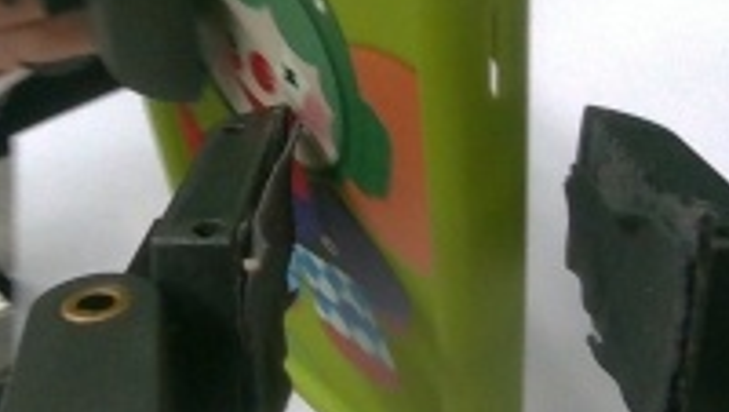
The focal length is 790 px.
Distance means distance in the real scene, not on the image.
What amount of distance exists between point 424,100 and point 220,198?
3.1 centimetres

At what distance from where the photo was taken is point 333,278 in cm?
10.0

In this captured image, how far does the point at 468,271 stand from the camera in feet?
0.26

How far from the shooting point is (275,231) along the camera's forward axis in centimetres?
9.5

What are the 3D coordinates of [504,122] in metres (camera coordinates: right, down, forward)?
(0.013, -0.008, 0.073)

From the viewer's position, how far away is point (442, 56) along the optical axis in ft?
0.21

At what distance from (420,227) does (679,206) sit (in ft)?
0.10

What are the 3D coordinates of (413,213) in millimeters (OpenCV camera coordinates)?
(5, 1, 78)

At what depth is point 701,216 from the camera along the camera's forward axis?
8.6 centimetres

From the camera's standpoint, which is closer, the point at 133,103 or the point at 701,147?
the point at 701,147

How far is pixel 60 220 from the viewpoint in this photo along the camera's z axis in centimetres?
42.9

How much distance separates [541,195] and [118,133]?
258 millimetres

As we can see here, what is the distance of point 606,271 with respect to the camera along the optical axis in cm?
10.5

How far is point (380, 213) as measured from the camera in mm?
83

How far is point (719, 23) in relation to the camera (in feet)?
1.36

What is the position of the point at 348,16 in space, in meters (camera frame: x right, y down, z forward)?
(-0.001, -0.017, 0.071)

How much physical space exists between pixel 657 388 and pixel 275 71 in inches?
2.25

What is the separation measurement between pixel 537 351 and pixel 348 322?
0.707ft
